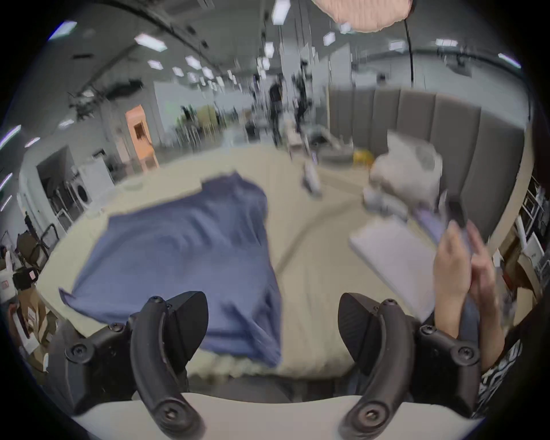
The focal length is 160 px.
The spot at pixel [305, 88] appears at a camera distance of 192.8 cm.
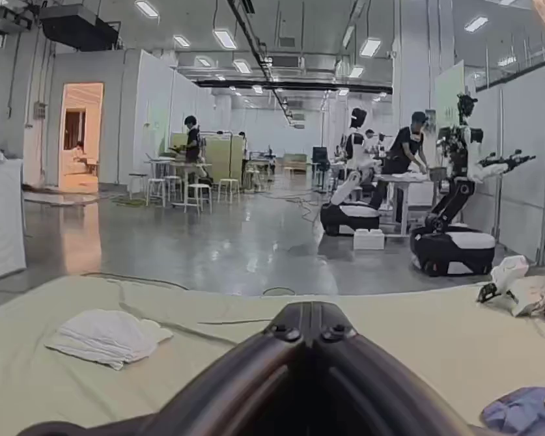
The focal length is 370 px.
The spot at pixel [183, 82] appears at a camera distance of 773.6 cm.
